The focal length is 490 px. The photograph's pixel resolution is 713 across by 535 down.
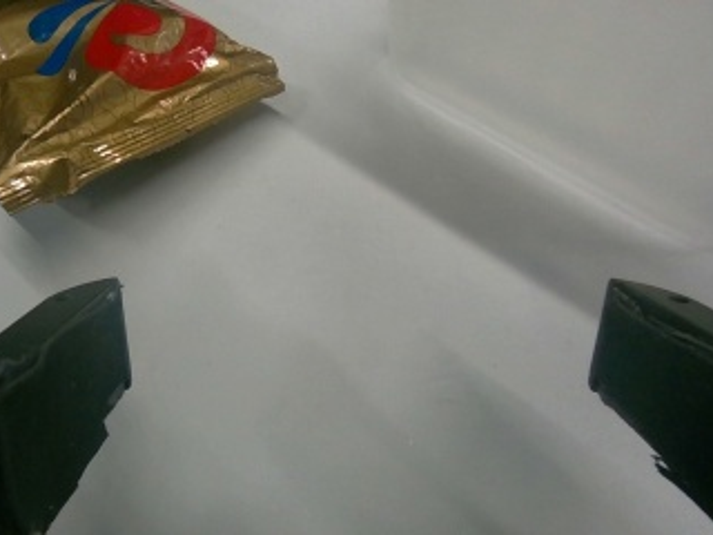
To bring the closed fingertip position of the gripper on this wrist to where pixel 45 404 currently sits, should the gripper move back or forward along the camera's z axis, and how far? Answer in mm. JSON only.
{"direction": "back", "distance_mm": 52}

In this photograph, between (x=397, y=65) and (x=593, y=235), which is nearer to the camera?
(x=593, y=235)

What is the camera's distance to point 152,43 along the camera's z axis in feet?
0.480

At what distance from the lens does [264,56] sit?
0.163m

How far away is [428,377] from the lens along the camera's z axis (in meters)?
0.130

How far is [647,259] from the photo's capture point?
0.151 metres

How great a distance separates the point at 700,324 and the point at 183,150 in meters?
0.153

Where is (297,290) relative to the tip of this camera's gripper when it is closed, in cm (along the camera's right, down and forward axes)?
(-1.7, 0.0, 2.9)

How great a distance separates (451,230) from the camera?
0.503 feet

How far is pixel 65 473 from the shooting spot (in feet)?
0.214

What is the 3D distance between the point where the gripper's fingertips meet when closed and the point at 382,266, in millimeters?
35

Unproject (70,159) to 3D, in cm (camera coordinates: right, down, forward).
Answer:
(-7.9, -3.0, 12.8)

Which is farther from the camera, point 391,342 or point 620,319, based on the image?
point 391,342

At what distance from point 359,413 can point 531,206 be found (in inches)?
3.38

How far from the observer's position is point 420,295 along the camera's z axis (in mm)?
142

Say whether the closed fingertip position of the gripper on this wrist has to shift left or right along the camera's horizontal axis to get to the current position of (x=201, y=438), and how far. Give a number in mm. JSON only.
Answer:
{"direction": "left", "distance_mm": 39}

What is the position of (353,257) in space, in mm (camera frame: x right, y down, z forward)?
(-1, -3, 148)

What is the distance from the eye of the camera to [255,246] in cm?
14.9

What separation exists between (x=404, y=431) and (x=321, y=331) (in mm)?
34

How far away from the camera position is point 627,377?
0.085m

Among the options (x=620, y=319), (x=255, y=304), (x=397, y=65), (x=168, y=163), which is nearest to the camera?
(x=620, y=319)

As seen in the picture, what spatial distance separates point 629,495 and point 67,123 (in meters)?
0.174

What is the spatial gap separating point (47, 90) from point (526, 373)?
0.159 meters

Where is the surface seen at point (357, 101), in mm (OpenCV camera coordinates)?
(0, -62, 181)

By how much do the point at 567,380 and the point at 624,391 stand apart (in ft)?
0.152

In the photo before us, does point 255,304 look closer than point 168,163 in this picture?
Yes

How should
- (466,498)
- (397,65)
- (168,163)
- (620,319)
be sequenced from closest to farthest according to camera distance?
(620,319)
(466,498)
(168,163)
(397,65)
